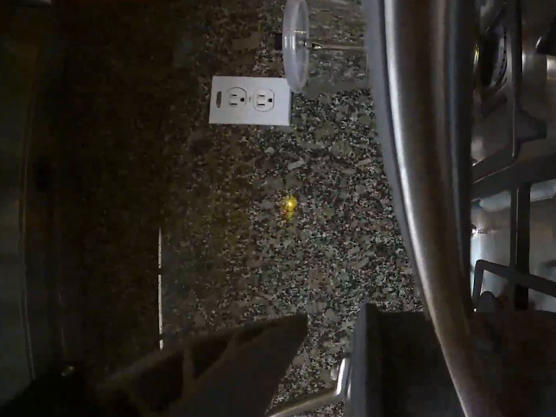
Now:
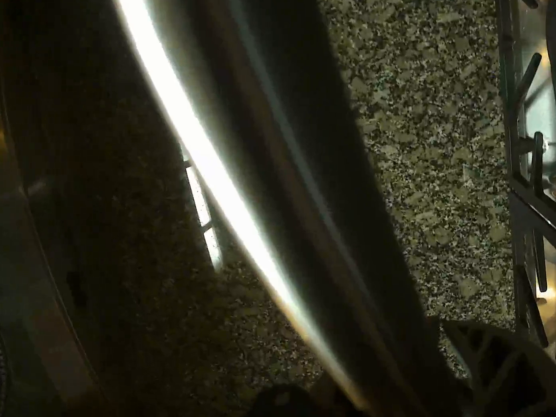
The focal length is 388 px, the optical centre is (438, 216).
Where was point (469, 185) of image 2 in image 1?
hidden
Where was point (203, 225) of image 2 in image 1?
hidden
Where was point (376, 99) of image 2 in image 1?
[343, 327]
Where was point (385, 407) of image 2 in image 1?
moved
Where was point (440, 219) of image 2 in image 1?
out of view
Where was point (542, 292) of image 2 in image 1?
out of view
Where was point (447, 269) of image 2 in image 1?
out of view
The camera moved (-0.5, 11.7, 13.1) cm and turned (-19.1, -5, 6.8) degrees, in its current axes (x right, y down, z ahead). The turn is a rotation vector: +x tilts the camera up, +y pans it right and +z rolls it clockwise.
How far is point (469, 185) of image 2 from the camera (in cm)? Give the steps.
In image 1: hidden, so can't triangulate
Depth by eye ≈ 48.4 cm
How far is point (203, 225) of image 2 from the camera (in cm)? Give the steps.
In image 1: hidden, so can't triangulate
Depth by eye ≈ 46.2 cm
